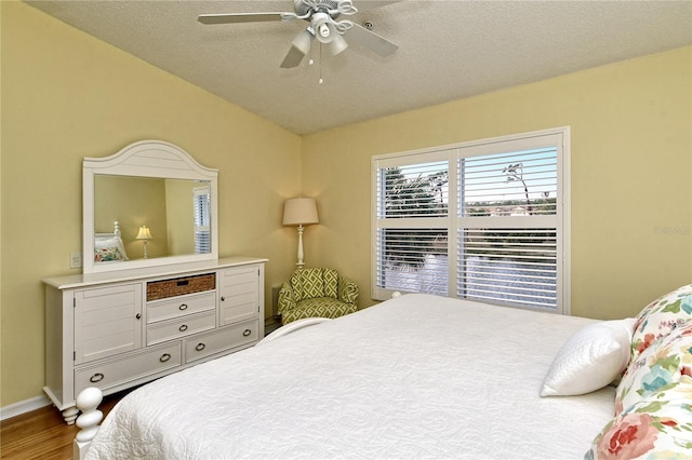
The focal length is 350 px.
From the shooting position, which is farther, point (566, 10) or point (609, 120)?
point (609, 120)

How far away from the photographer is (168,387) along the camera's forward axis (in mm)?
1179

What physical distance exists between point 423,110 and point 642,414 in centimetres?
312

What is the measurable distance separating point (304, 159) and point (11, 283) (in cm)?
294

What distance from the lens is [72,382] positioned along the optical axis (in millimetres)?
2283

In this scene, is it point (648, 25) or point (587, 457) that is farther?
point (648, 25)

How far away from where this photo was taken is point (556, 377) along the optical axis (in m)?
1.10

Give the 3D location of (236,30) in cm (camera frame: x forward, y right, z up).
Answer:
(249, -78, 141)

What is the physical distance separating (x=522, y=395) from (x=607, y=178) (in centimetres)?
211

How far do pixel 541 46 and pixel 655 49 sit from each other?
714mm

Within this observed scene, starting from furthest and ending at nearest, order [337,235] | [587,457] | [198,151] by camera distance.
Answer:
[337,235] → [198,151] → [587,457]

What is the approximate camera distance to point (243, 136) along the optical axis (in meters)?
3.80

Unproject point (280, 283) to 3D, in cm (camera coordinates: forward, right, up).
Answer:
(418, -78, -64)

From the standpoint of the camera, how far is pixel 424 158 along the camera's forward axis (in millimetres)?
3414

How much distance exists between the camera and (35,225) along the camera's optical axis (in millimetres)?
2467

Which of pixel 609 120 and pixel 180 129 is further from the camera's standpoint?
pixel 180 129

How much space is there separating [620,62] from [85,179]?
395 centimetres

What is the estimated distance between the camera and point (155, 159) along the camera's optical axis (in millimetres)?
3027

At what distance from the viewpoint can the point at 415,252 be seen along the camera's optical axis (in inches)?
138

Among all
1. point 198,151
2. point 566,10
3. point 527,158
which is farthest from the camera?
point 198,151

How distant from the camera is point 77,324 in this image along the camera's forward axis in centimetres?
229

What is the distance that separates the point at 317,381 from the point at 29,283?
8.04ft

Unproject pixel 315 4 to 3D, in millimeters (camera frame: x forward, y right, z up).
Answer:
(1716, -150, 1099)
